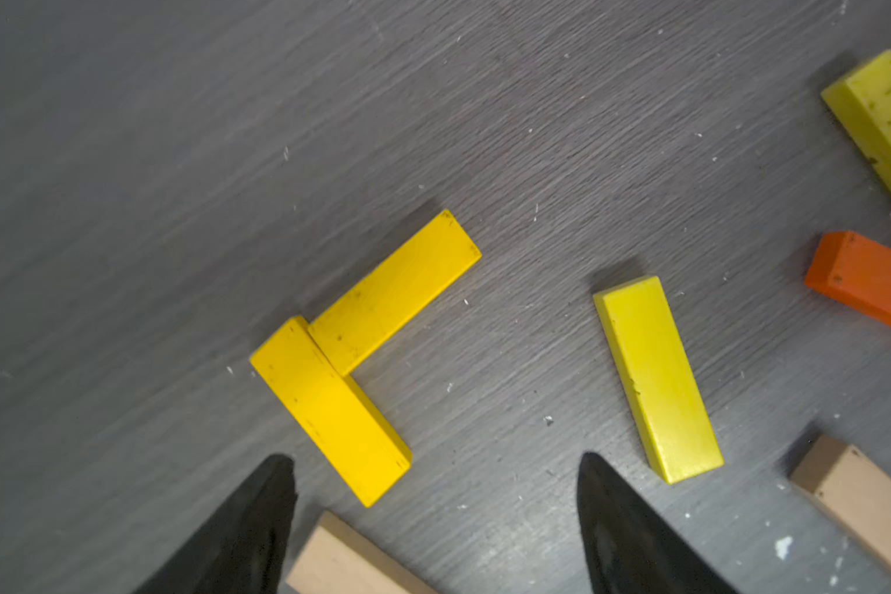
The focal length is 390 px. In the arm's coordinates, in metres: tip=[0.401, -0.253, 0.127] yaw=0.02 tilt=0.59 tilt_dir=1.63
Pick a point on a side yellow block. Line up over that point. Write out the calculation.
Side yellow block: pixel (362, 447)
Spot straight below the gripper: (429, 389)
Error right in the image ≈ -0.031 m
Error up in the image ≈ -0.022 m
Image right, in the arm's axes = (cos(yaw), sin(yaw)) = (cos(0.02), sin(0.02)) = (1.000, 0.020)
Image up, in the arm's axes = (-sin(yaw), cos(yaw)) = (-0.020, 1.000)
Move = error right · image right + error up · image up = -0.031 · (1.000, 0.020) + (-0.022) · (-0.020, 1.000) = (-0.031, -0.023) m
New position = tip + move = (0.401, -0.253) + (-0.031, -0.023) = (0.370, -0.276) m
Distance to move = √((-0.031)² + (-0.023)²) = 0.039 m
Lined up before the move (within 0.02 m)? 0.039 ≥ 0.02, so no
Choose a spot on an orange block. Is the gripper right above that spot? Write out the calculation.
Orange block: pixel (858, 272)
Spot straight below the gripper: (429, 389)
Error right in the image ≈ 0.206 m
Error up in the image ≈ 0.054 m
Image right, in the arm's axes = (cos(yaw), sin(yaw)) = (cos(0.02), sin(0.02)) = (1.000, 0.020)
Image up, in the arm's axes = (-sin(yaw), cos(yaw)) = (-0.020, 1.000)
Move = error right · image right + error up · image up = 0.206 · (1.000, 0.020) + 0.054 · (-0.020, 1.000) = (0.205, 0.058) m
New position = tip + move = (0.401, -0.253) + (0.205, 0.058) = (0.606, -0.195) m
Distance to move = √(0.205² + 0.058²) = 0.213 m
Lined up (within 0.02 m)? 0.213 ≥ 0.02, so no
